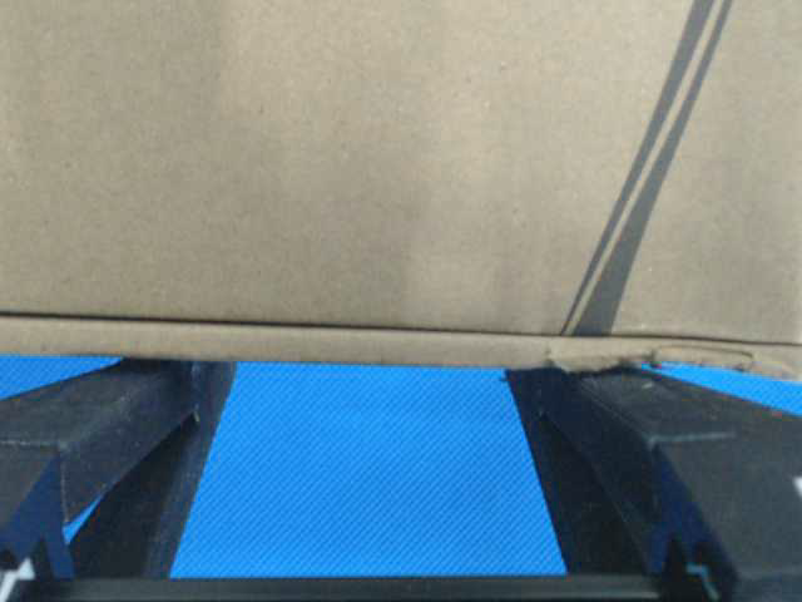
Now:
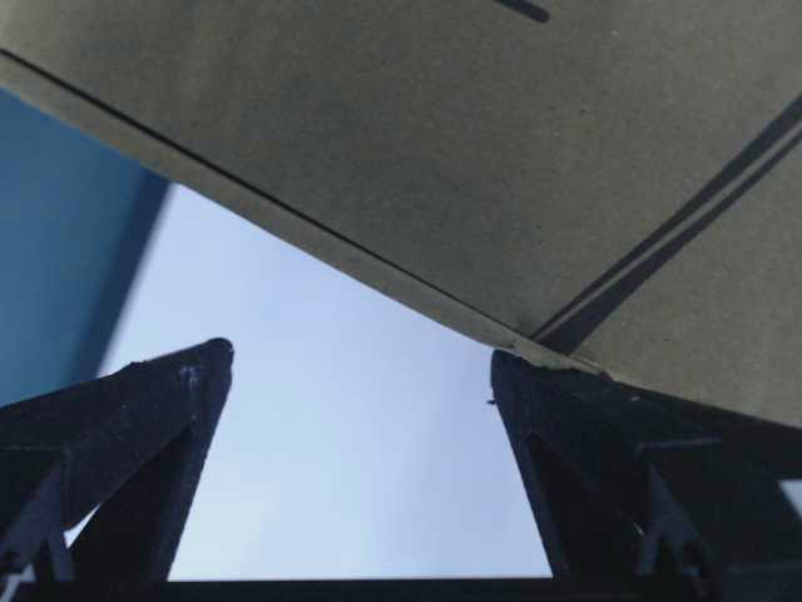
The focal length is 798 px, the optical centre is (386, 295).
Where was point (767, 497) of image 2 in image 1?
on the gripper
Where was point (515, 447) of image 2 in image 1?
on the gripper
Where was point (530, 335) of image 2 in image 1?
moved
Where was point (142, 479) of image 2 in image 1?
on the gripper
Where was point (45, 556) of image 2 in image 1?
on the gripper
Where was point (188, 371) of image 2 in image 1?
on the gripper
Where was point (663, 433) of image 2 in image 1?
on the gripper
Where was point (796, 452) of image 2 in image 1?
on the gripper
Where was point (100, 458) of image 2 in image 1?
on the gripper
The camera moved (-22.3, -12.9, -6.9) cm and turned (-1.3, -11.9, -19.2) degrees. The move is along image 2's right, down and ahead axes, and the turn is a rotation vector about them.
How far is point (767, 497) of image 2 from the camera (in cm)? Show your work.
In image 1: it moves with the camera, so can't triangulate
Estimated depth ≈ 8.8 cm
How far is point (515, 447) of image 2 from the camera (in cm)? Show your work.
In image 1: it moves with the camera, so can't triangulate
Estimated depth ≈ 14.8 cm
